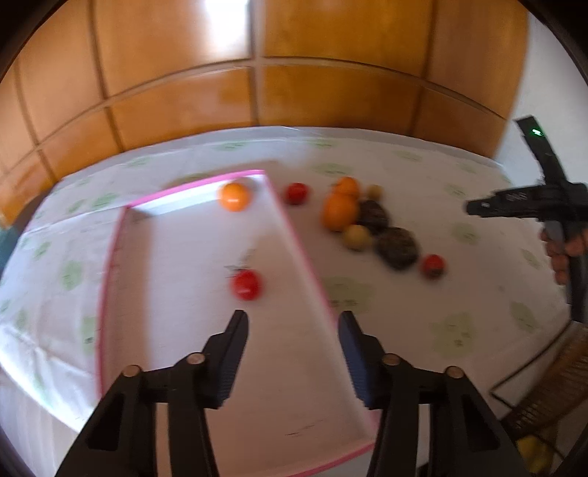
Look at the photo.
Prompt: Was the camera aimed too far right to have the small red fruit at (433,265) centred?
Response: no

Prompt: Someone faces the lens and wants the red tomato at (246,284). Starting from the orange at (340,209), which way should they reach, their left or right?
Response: right

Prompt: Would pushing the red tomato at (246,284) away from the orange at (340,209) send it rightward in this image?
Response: no

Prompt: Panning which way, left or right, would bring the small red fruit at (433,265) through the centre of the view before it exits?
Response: right

